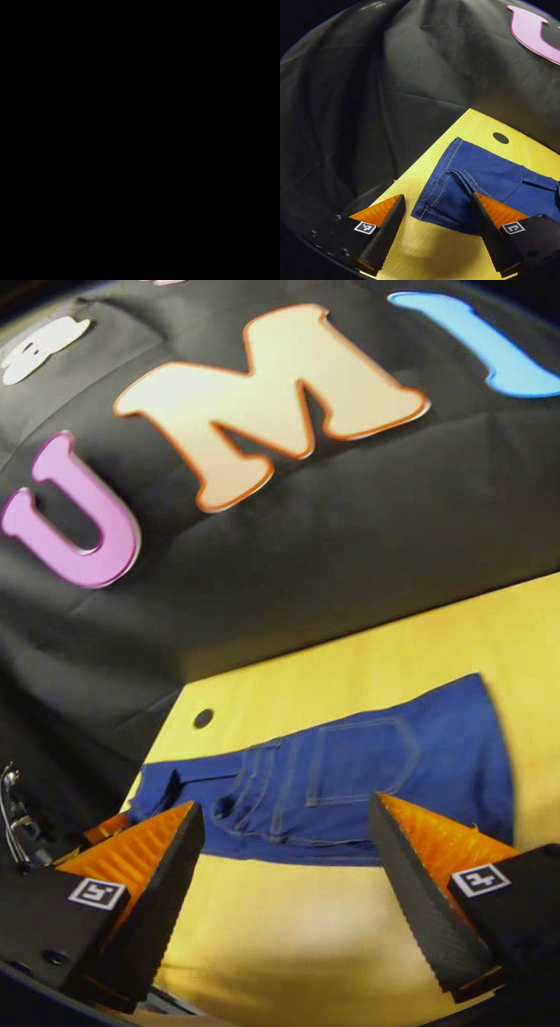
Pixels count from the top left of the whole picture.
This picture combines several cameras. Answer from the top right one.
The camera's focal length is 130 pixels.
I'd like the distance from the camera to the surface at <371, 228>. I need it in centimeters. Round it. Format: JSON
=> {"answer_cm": 6}
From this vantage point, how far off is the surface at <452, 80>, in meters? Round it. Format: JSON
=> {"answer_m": 0.36}
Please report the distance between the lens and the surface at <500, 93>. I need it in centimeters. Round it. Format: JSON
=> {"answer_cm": 32}
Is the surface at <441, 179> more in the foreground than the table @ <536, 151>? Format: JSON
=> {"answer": true}
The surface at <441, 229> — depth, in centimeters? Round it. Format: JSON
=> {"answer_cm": 11}
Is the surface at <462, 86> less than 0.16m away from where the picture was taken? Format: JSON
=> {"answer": false}
